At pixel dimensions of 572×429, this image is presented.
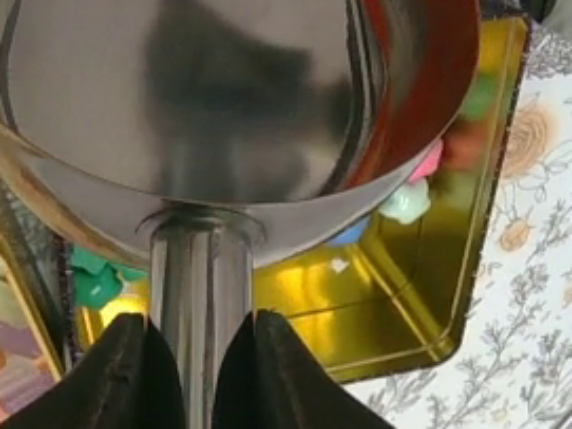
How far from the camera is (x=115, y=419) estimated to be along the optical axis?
96 mm

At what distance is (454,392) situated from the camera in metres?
0.50

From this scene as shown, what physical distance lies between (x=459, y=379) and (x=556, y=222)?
4.34 inches

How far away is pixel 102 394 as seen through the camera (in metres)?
0.10

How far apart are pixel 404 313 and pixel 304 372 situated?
299 millimetres

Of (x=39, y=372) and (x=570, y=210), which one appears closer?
(x=39, y=372)

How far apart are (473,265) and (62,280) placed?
172 millimetres

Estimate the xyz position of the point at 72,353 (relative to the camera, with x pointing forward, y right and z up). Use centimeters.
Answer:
(31.0, -8.1, -5.3)

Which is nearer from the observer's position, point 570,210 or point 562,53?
point 562,53

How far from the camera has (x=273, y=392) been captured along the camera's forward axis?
10.6cm

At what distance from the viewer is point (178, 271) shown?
138mm

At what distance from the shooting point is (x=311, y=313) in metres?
0.40

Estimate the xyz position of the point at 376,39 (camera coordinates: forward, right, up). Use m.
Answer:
(0.185, 0.020, 0.038)

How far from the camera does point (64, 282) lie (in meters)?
0.30

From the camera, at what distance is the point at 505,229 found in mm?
433

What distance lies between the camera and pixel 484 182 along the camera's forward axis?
34.6 cm

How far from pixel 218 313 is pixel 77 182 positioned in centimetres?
3.3

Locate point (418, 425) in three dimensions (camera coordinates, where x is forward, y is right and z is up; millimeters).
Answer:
(503, 79, -126)

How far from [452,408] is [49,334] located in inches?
11.17

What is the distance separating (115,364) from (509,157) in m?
0.33
